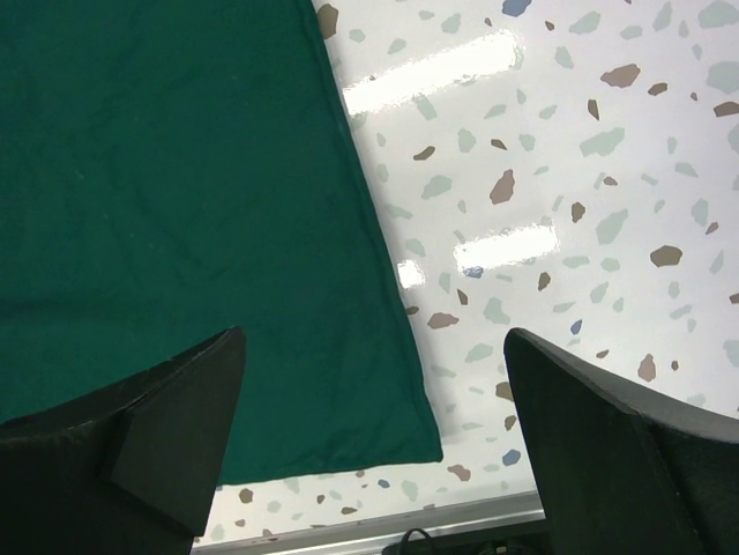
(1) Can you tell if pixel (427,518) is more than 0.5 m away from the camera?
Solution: No
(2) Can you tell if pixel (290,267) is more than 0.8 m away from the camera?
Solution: No
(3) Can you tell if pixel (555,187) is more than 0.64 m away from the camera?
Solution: No
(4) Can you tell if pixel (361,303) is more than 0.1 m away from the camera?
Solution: Yes
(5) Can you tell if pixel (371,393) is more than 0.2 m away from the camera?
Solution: Yes
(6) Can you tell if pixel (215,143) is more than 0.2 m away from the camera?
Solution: Yes
